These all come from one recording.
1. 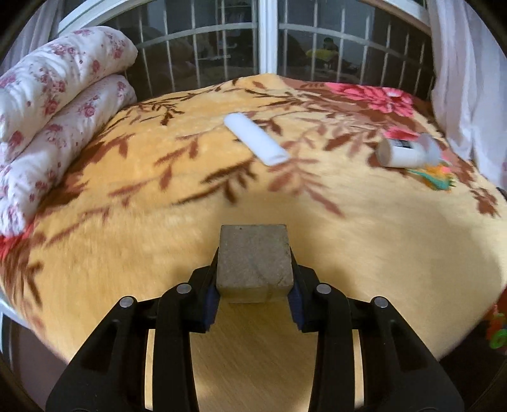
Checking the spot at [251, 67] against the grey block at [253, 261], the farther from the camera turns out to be the spot at [251, 67].
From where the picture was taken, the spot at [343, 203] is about 18 centimetres away.
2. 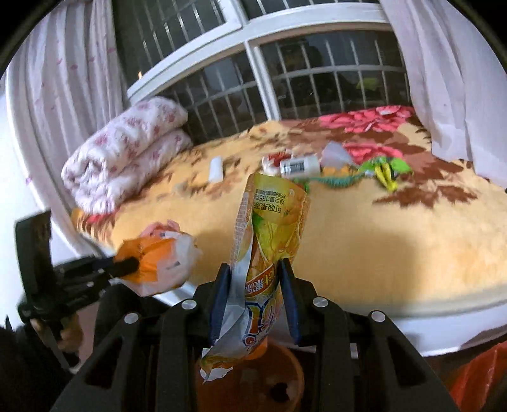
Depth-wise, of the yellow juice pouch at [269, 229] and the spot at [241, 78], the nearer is the yellow juice pouch at [269, 229].
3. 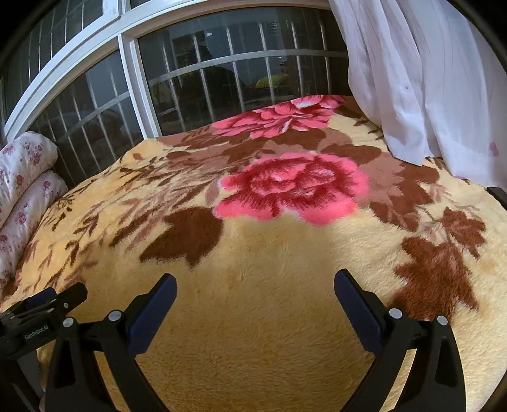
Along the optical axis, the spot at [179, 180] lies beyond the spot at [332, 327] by 21 centimetres.
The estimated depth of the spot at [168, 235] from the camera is 22 centimetres.
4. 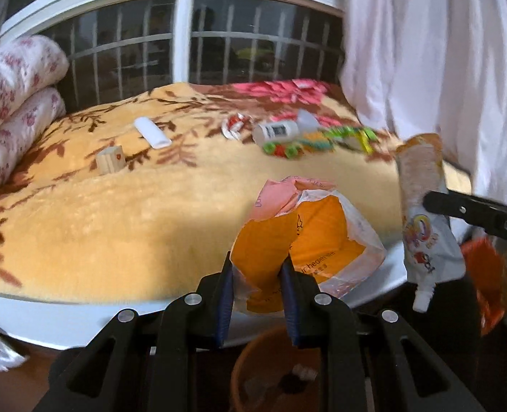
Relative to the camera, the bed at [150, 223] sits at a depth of 21 centimetres.
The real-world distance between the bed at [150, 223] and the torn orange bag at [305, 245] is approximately 16 centimetres.
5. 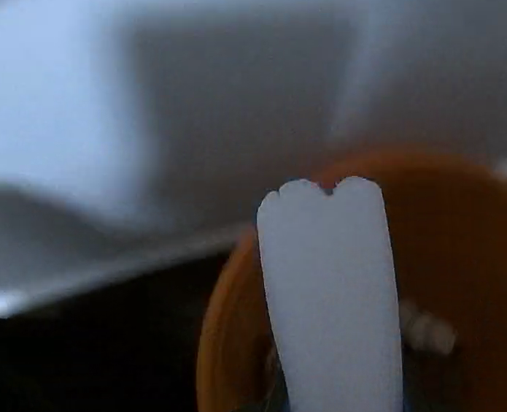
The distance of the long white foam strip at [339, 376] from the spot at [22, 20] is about 15 centimetres.
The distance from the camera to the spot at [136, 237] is 35 centimetres.
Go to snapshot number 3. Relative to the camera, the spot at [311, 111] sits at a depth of 47 centimetres.
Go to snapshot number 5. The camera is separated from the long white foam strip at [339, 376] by 10 centimetres.
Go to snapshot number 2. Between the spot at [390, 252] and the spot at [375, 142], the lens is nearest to the spot at [390, 252].
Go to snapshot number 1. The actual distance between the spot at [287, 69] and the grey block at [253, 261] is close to 76 centimetres.
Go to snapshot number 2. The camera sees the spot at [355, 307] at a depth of 17 centimetres.
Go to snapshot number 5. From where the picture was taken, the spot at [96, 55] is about 17 centimetres away.
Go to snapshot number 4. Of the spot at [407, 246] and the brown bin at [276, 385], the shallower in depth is the spot at [407, 246].
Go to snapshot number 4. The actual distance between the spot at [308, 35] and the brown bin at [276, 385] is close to 127 centimetres.
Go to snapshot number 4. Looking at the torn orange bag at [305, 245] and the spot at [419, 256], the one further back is the spot at [419, 256].
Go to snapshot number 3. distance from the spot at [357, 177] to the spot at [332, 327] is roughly 21 centimetres
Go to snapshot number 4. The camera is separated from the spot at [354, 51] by 54 centimetres.
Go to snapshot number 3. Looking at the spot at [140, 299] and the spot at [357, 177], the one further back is the spot at [357, 177].
